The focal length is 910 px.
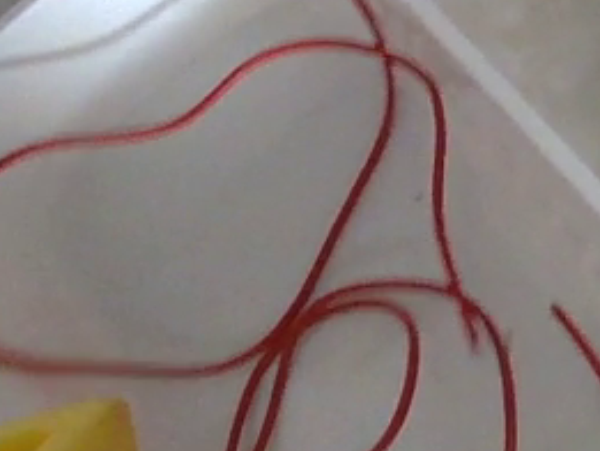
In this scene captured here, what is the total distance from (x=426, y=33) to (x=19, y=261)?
15.8cm

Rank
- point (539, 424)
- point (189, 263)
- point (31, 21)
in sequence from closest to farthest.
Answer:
point (539, 424) → point (31, 21) → point (189, 263)

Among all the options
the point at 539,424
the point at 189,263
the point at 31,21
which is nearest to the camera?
the point at 539,424

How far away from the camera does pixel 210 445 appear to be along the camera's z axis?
0.30 meters

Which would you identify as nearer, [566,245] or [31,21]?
[566,245]

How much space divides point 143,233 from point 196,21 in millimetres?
75

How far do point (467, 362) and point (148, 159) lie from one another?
133 mm

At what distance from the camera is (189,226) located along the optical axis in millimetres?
315

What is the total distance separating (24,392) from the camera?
0.28m

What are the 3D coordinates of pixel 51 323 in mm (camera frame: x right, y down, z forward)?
(-80, 30, 308)

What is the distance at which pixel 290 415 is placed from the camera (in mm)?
289

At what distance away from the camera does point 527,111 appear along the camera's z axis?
21.8cm

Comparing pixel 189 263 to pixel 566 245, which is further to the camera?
pixel 189 263

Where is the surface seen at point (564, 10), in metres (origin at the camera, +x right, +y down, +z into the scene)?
(0.088, -0.071, 0.288)

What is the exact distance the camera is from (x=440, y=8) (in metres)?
0.30

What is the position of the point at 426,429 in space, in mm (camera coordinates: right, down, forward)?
(38, 59, 273)

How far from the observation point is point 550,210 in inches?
10.36

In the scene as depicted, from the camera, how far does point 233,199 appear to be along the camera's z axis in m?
0.31

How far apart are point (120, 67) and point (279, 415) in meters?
0.13

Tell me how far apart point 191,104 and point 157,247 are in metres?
0.05

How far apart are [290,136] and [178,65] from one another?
49 mm

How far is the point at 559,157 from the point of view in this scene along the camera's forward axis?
211 mm
